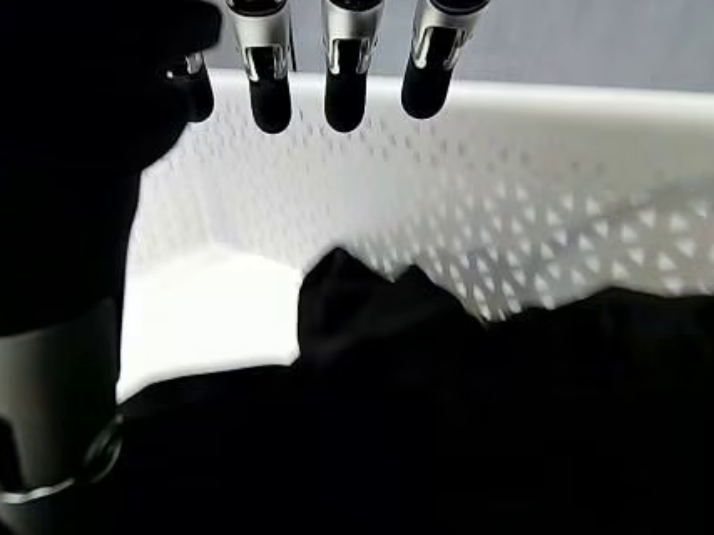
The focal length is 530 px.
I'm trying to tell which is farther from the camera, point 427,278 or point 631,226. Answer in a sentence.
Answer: Point 427,278 is the more distant one.
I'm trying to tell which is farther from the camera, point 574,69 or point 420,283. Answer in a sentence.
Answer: Point 574,69 is the more distant one.
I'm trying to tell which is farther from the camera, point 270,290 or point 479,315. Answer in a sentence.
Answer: Point 270,290 is the more distant one.
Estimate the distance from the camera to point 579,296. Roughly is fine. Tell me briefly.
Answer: Estimated at 9 inches.
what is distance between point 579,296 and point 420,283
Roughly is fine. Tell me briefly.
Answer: Just about 3 inches.
